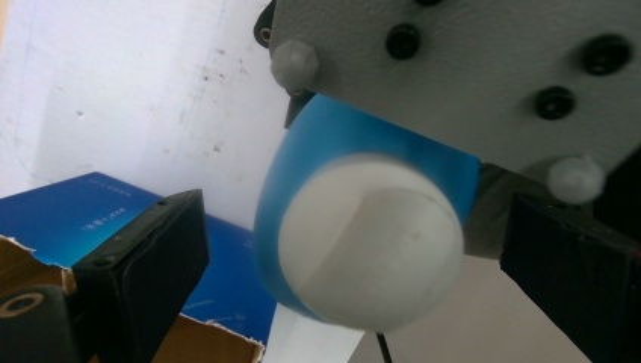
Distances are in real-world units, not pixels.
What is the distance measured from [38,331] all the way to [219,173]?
325mm

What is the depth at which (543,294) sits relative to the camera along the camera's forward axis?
0.096m

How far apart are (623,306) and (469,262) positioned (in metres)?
1.169

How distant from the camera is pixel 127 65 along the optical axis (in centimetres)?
34.9

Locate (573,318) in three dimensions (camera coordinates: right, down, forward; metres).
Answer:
(0.066, 0.036, 0.085)

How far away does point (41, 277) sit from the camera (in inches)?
13.10

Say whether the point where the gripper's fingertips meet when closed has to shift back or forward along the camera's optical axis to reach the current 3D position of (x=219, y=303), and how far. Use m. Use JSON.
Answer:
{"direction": "forward", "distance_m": 0.152}

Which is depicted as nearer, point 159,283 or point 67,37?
point 159,283

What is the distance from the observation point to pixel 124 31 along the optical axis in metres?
0.340

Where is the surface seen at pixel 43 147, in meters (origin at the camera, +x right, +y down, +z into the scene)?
(-0.320, -0.040, 0.375)

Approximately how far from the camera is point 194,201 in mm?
109

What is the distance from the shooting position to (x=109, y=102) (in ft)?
1.178

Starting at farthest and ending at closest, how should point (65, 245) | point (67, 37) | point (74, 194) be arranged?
point (67, 37) > point (74, 194) > point (65, 245)

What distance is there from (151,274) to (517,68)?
0.090 meters

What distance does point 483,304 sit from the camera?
1.174 meters

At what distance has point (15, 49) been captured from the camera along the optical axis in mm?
347

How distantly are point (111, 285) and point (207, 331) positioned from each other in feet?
1.102

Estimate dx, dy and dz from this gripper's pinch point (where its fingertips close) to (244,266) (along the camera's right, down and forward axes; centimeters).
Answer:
(-8.6, 7.7, 21.1)

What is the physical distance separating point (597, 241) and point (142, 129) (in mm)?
399

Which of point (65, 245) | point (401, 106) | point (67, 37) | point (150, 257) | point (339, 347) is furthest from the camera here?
point (339, 347)

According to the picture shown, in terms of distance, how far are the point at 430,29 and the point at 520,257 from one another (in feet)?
0.289

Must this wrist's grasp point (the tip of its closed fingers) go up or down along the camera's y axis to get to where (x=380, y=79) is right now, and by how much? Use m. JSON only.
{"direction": "up", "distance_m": 0.025}

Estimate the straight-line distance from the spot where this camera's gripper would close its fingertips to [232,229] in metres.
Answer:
0.294

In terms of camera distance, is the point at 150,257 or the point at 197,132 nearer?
the point at 150,257

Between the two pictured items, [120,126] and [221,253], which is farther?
[120,126]

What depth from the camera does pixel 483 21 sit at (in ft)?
0.151

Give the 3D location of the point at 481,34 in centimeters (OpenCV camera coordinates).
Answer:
(2.3, -2.1, 4.7)
